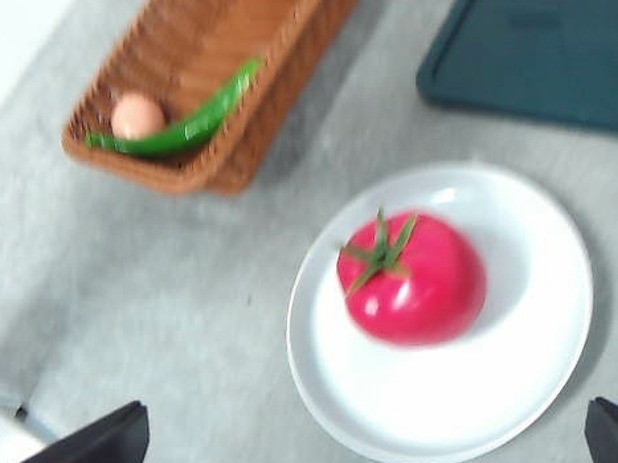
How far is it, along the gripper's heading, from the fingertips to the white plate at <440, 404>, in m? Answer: 0.183
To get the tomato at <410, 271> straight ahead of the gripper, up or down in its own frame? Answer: down
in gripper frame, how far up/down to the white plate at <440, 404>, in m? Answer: 0.117 down
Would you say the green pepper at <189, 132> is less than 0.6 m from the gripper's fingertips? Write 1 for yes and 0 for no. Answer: 1
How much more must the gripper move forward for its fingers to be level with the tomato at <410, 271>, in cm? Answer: 18.3
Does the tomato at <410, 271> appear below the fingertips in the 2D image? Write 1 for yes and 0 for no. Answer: 0
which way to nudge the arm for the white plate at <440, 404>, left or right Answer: right
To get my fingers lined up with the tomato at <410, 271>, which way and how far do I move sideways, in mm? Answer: 22 to the right
